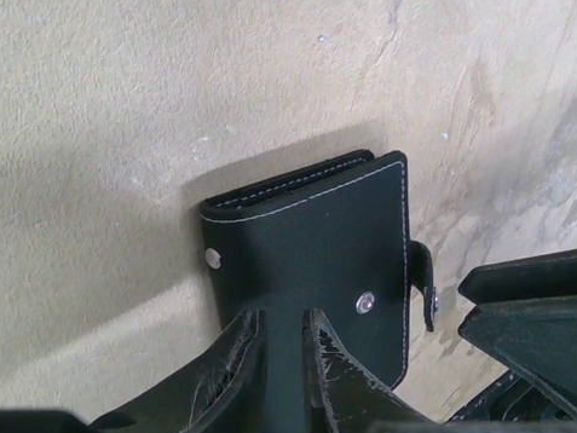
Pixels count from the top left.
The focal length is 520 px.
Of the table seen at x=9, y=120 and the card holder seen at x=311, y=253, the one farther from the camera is the card holder.
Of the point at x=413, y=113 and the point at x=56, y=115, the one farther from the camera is the point at x=413, y=113.
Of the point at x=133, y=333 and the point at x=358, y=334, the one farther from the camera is the point at x=358, y=334.
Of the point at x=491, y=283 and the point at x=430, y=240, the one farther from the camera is the point at x=430, y=240.
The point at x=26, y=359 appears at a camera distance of 14.2 cm.
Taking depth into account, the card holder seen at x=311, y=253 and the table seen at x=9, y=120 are 9.2 cm apart.
